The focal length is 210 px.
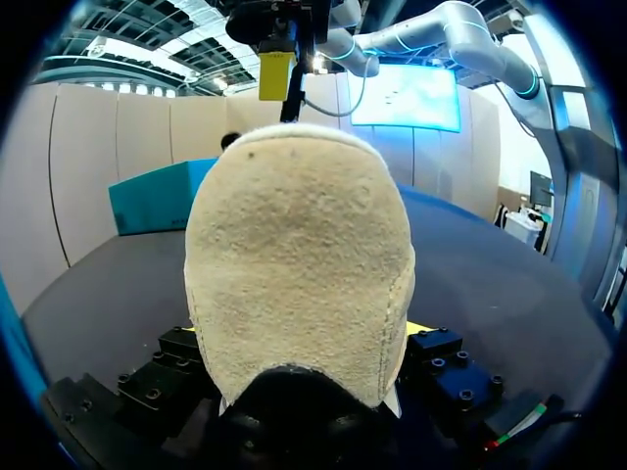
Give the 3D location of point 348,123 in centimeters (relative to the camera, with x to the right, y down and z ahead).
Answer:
(39.3, -125.2, 196.1)

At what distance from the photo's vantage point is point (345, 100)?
1.90 meters

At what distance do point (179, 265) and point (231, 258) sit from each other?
250mm

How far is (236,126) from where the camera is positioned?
2315 millimetres

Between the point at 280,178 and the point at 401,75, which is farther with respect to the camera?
the point at 401,75

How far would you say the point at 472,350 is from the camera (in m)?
0.10

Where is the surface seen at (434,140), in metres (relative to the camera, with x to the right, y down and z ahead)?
(1.274, -1.034, 1.697)

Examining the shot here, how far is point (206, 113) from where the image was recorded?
2.03 meters

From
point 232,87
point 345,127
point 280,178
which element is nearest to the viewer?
point 280,178

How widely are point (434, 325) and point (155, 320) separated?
24.0 cm

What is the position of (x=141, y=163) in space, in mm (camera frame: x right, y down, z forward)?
(-1880, -851, 1592)

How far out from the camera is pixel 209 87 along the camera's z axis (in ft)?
11.33

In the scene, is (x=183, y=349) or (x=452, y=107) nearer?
(x=183, y=349)

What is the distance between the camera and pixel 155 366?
0.05 m

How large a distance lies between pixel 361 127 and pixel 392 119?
16.05 inches

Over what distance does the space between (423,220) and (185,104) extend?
2777mm

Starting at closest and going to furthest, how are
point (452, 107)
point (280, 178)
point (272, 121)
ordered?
point (280, 178), point (452, 107), point (272, 121)

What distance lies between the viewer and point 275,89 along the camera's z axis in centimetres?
11.6

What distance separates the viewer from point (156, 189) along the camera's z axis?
0.34 metres

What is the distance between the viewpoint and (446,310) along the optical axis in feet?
0.47

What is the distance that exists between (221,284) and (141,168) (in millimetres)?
2561

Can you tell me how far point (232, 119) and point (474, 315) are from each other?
117.49 inches

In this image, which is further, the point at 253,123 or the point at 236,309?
the point at 253,123
